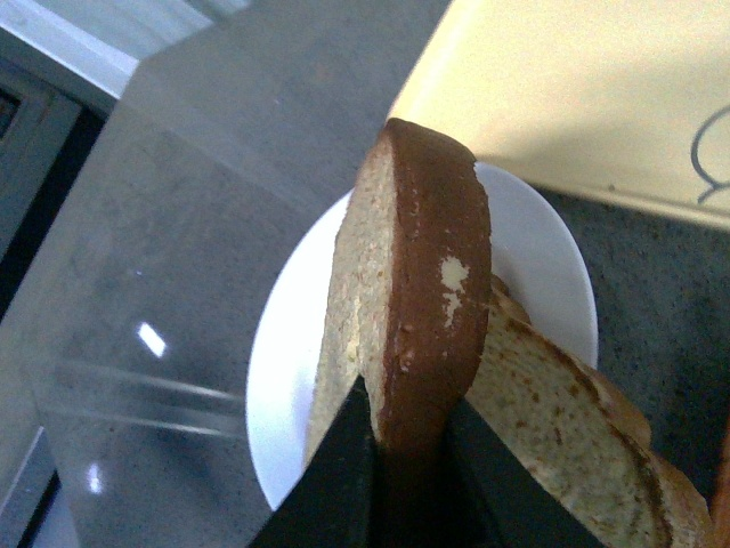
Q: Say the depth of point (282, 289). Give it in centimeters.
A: 28.0cm
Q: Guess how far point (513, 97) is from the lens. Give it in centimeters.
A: 24.5cm
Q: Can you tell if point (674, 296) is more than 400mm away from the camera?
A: No
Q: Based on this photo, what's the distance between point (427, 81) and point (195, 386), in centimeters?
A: 29.2cm
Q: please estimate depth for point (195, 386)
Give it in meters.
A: 0.371m
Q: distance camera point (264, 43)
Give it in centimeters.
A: 53.9cm
